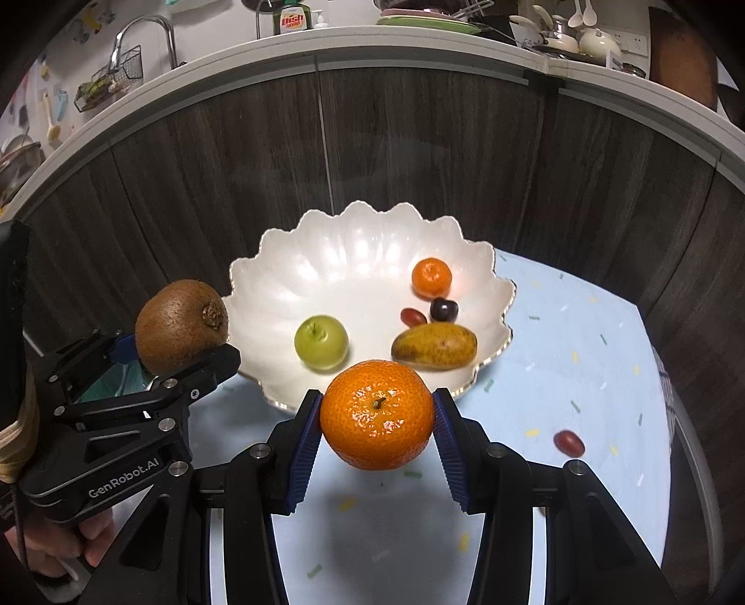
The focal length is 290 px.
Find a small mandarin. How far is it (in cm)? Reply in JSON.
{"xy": [376, 408], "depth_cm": 9.8}
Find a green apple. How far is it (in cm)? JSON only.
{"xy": [321, 341], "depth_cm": 24.0}
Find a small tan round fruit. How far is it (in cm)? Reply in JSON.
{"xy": [182, 322], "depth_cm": 12.0}
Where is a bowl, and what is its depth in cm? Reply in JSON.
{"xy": [348, 265], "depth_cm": 36.3}
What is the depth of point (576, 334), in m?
0.288
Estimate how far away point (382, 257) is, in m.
0.363
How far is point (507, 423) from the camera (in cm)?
22.9
